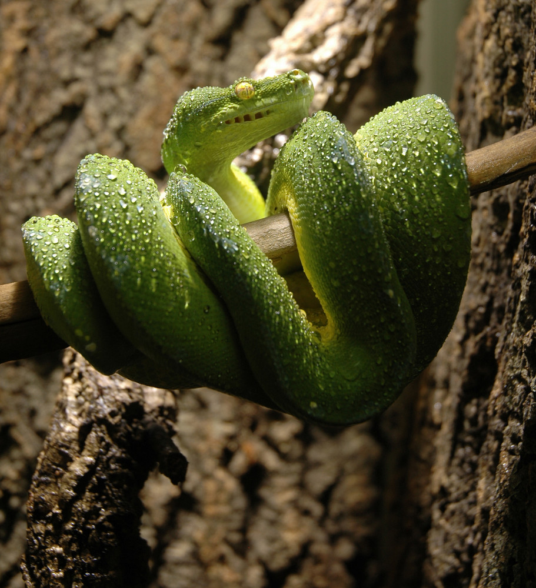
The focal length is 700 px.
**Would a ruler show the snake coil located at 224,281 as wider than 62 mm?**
Yes

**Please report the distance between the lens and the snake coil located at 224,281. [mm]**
Looks like 232 mm.

